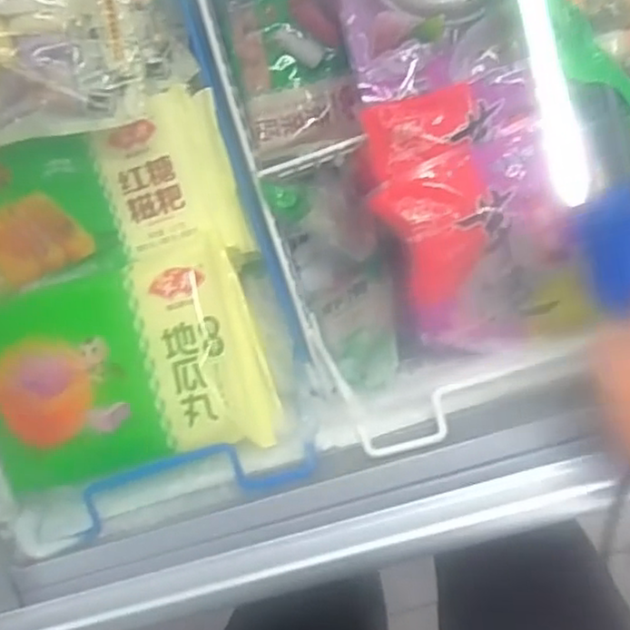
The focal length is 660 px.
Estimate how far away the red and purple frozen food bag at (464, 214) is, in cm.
54.0
